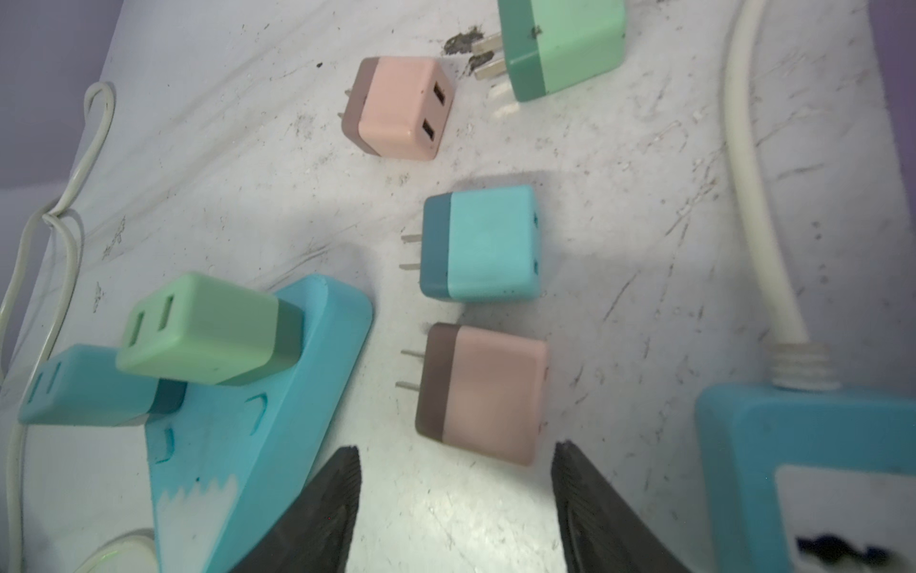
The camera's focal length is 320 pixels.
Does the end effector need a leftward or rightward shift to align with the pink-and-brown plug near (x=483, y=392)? right
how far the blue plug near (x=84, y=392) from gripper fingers roughly 15.7 centimetres
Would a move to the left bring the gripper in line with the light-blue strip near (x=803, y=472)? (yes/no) no
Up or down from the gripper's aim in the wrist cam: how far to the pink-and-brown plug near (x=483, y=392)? up: 0.3 centimetres
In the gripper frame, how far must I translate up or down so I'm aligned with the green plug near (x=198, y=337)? up: 2.6 centimetres
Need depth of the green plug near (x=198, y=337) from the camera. roughly 10.2 centimetres
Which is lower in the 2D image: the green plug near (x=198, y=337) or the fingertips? the fingertips
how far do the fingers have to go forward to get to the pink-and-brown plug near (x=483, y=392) roughly 2.2 centimetres
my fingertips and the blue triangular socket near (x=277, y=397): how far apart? roughly 8.2 centimetres
